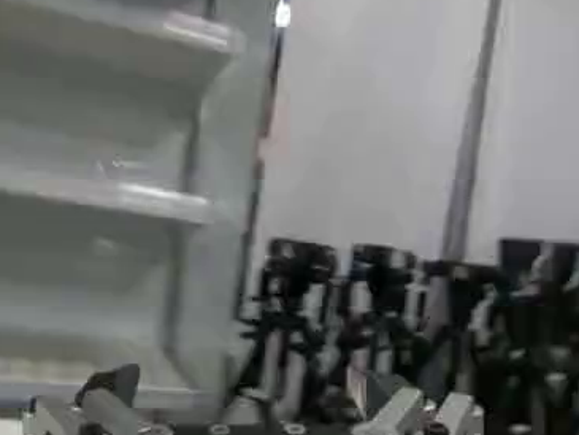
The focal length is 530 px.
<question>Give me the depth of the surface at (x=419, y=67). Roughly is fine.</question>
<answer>2.0 m</answer>
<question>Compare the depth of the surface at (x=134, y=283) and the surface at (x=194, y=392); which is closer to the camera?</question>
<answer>the surface at (x=194, y=392)</answer>
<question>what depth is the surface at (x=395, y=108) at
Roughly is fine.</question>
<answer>2.0 m</answer>
